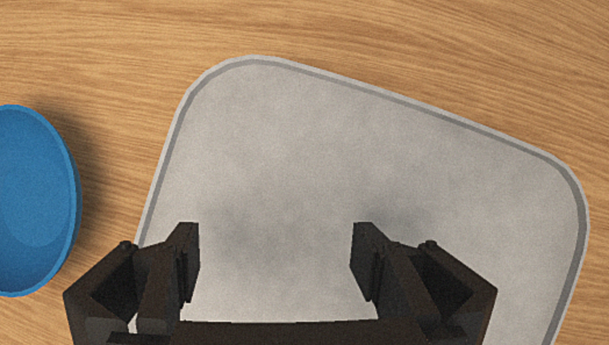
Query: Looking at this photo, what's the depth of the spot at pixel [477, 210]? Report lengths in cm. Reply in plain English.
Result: Measured from the camera, the spot at pixel [477, 210] is 20.7 centimeters away.
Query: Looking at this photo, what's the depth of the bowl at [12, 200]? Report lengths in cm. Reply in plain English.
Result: Measured from the camera, the bowl at [12, 200] is 21.1 centimeters away.
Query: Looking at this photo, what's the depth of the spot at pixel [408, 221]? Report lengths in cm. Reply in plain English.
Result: Measured from the camera, the spot at pixel [408, 221] is 20.7 centimeters away.
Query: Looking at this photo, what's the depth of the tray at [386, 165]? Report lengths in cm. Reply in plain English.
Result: Measured from the camera, the tray at [386, 165] is 20.9 centimeters away.
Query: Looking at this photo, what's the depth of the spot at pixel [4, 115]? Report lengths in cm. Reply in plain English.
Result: Measured from the camera, the spot at pixel [4, 115] is 18.8 centimeters away.
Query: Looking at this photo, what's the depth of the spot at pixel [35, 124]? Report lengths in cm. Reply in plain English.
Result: Measured from the camera, the spot at pixel [35, 124] is 19.6 centimeters away.
